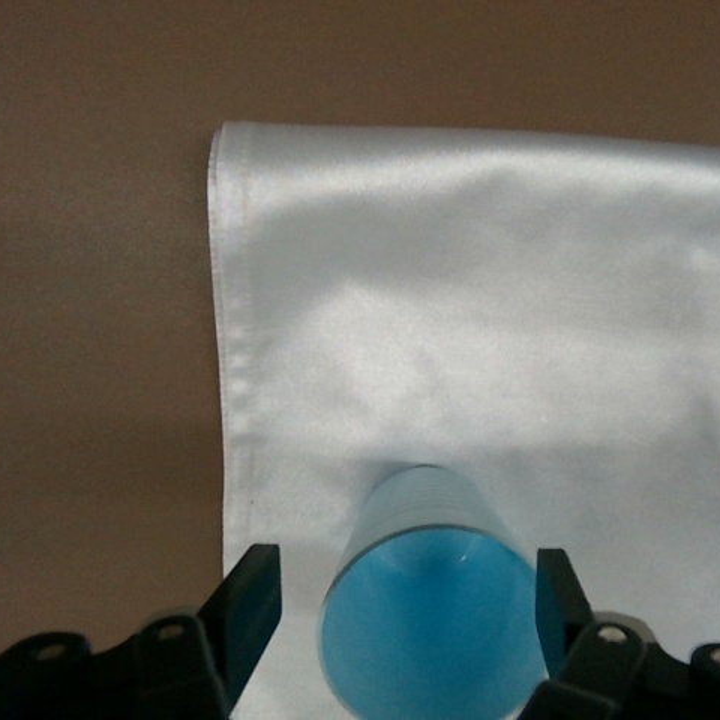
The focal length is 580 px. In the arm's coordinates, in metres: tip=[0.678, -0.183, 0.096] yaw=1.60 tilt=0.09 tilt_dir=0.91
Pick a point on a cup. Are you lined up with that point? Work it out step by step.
Cup: at (428, 626)
Where the gripper would land: (407, 496)
Error right in the image ≈ 0.007 m
Error up in the image ≈ -0.055 m
Image right, in the arm's axes = (cos(yaw), sin(yaw)) = (cos(1.60), sin(1.60)) = (-0.029, 1.000)
Image up, in the arm's axes = (-sin(yaw), cos(yaw)) = (-1.000, -0.029)
Move = error right · image right + error up · image up = 0.007 · (-0.029, 1.000) + (-0.055) · (-1.000, -0.029) = (0.055, 0.009) m
Target = tip + move = (0.678, -0.183) + (0.055, 0.009) = (0.733, -0.174) m
Distance to move = √(0.055² + 0.009²) = 0.056 m
Lined up (within 0.02 m)? 0.056 ≥ 0.02, so no
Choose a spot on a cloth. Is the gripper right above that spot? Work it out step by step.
Cloth: at (657, 341)
Where the gripper would land: (407, 496)
Error right in the image ≈ 0.111 m
Error up in the image ≈ 0.058 m
Image right, in the arm's axes = (cos(yaw), sin(yaw)) = (cos(1.60), sin(1.60)) = (-0.029, 1.000)
Image up, in the arm's axes = (-sin(yaw), cos(yaw)) = (-1.000, -0.029)
Move = error right · image right + error up · image up = 0.111 · (-0.029, 1.000) + 0.058 · (-1.000, -0.029) = (-0.061, 0.109) m
Target = tip + move = (0.678, -0.183) + (-0.061, 0.109) = (0.617, -0.074) m
Distance to move = √((-0.061)² + 0.109²) = 0.125 m
Lined up (within 0.02 m)? 0.125 ≥ 0.02, so no
